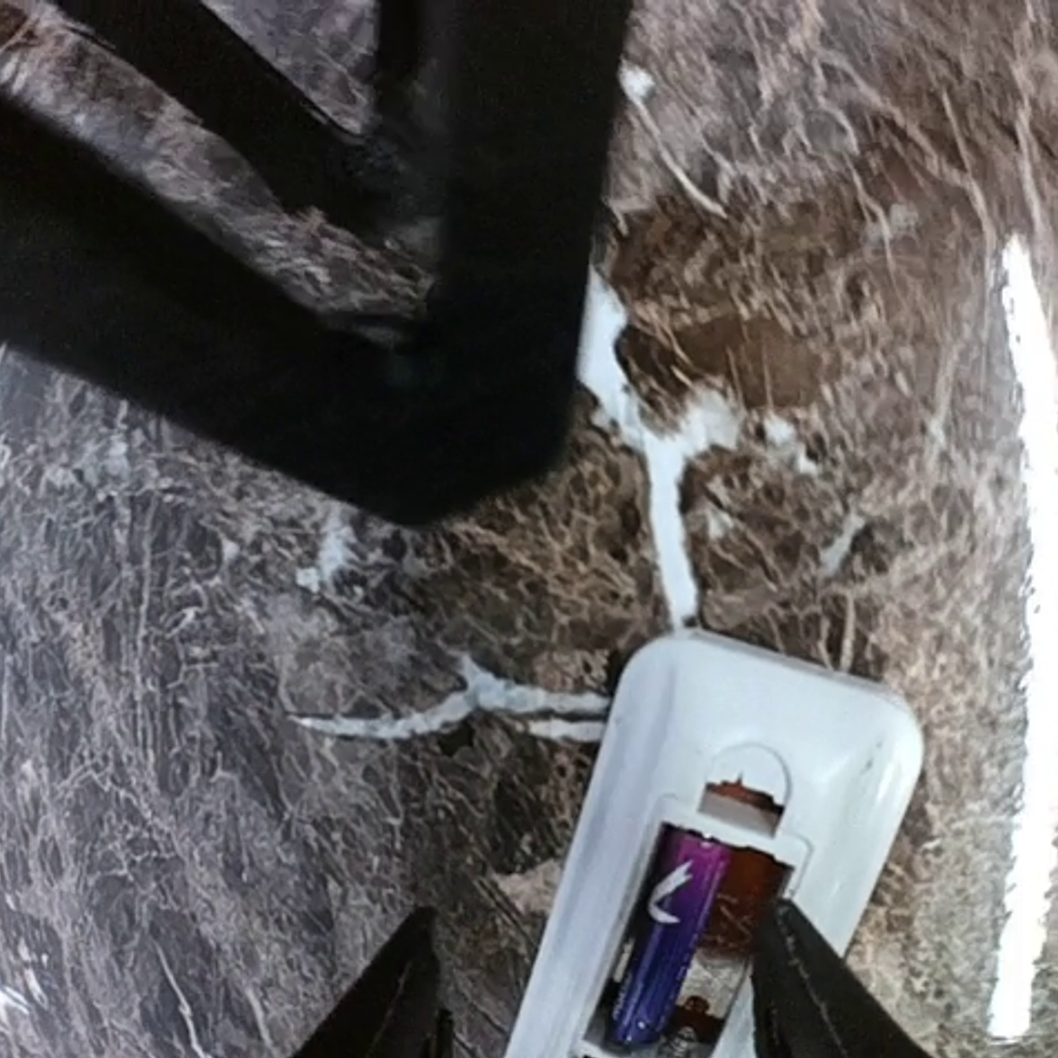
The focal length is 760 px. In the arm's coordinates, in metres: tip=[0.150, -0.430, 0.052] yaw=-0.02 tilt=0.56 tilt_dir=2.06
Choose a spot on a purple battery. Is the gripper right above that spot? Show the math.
Purple battery: at (690, 865)
Where the gripper would land: (641, 886)
Gap right in the picture: about 0.008 m
Gap up in the picture: about 0.004 m
Picture right, in the arm's axes = (cos(yaw), sin(yaw)) = (cos(-0.02), sin(-0.02)) = (1.000, -0.020)
Picture up, in the arm's axes = (-sin(yaw), cos(yaw)) = (0.020, 1.000)
Move = gap right * picture right + gap up * picture up = 0.008 * (1.000, -0.020) + 0.004 * (0.020, 1.000) = (0.008, 0.004) m
Target = tip + move = (0.150, -0.430) + (0.008, 0.004) = (0.158, -0.426) m
Distance to move = sqrt(0.008^2 + 0.004^2) = 0.009 m
Lined up (within 0.02 m)? 0.009 < 0.02, so yes
